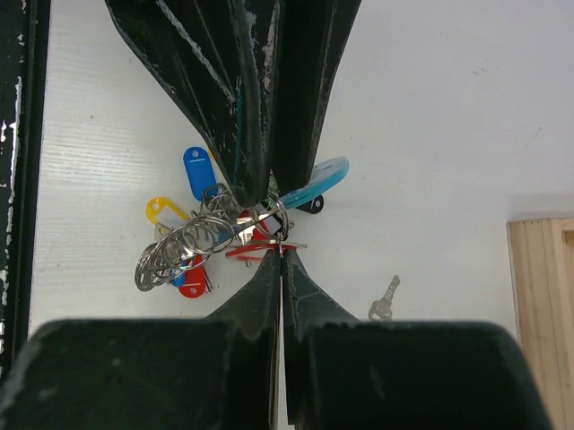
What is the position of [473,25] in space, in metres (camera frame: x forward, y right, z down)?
(0.429, 0.232, -0.237)

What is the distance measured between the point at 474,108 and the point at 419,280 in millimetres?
221

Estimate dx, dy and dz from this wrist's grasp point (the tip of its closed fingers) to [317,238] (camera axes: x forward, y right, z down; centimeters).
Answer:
(18.0, 3.1, 0.4)

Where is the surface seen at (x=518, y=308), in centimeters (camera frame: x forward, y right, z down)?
(39.9, 26.7, 10.6)

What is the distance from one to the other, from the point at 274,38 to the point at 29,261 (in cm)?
25.7

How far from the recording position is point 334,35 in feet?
0.330

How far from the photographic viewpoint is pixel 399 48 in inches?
15.21

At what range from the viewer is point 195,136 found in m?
0.300

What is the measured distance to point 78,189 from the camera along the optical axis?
267 mm

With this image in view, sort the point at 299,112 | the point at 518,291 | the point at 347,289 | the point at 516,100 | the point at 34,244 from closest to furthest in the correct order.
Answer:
the point at 299,112, the point at 34,244, the point at 347,289, the point at 518,291, the point at 516,100

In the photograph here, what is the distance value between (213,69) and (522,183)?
0.453 m

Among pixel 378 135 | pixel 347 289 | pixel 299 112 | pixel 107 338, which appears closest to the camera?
pixel 107 338

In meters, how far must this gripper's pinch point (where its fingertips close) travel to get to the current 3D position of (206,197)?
0.155

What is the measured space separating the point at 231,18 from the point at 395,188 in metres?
0.309

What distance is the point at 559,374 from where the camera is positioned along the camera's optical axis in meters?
0.360

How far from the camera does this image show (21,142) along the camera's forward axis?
10.11 inches

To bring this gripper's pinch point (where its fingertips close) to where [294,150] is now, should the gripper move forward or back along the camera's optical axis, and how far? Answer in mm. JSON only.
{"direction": "back", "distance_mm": 26}

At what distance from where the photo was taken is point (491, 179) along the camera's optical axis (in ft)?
1.350

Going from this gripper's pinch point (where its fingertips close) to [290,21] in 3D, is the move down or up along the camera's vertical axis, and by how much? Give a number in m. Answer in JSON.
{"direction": "up", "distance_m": 0.076}

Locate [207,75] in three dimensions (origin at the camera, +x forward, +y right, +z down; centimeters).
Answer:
(10.3, -2.3, -4.2)

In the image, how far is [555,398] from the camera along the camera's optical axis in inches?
14.32

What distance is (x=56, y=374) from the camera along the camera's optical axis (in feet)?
0.102

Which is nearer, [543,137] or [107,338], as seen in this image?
[107,338]

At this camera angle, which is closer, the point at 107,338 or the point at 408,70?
the point at 107,338

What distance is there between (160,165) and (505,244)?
15.29 inches

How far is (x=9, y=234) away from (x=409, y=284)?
34.7cm
